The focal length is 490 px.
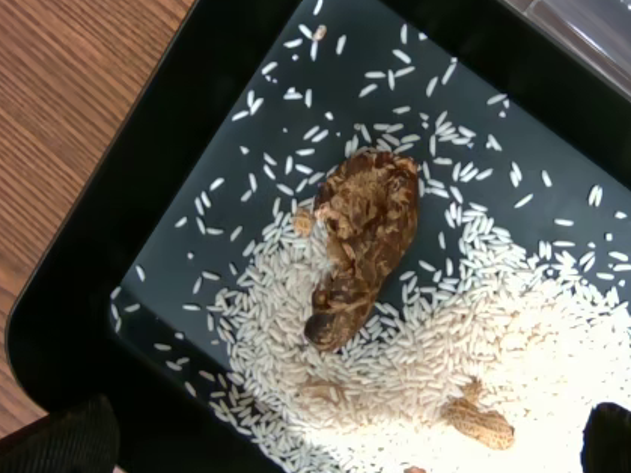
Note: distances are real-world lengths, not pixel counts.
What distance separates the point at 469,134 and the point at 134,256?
135 mm

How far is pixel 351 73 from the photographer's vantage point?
171 mm

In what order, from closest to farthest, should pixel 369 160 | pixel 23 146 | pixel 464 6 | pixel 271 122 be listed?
pixel 464 6 → pixel 369 160 → pixel 271 122 → pixel 23 146

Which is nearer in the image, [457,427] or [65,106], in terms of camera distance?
[457,427]

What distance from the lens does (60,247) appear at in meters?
0.157

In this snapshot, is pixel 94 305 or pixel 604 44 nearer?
pixel 604 44

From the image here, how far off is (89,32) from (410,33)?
0.120 metres

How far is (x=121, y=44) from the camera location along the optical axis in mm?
190

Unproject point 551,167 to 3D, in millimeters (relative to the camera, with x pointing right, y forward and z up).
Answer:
(81, 161, 23)

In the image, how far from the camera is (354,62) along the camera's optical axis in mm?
171

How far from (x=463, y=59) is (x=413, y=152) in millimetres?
35

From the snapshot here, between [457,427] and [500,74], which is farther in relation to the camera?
[457,427]

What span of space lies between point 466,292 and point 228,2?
4.77 inches

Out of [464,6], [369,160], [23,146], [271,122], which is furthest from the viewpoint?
[23,146]

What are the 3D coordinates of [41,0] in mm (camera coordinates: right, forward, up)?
(-103, 194, 89)

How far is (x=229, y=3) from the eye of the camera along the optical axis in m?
0.144

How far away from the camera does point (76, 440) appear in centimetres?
8.4

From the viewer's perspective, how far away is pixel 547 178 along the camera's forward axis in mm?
162

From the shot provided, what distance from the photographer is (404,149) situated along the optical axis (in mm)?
171

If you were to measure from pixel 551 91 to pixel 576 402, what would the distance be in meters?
0.110

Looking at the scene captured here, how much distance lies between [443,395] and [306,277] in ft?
0.220

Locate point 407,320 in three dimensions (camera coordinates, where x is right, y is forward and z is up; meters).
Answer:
(0.034, 0.177, -0.031)

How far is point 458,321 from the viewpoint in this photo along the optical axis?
6.82 inches
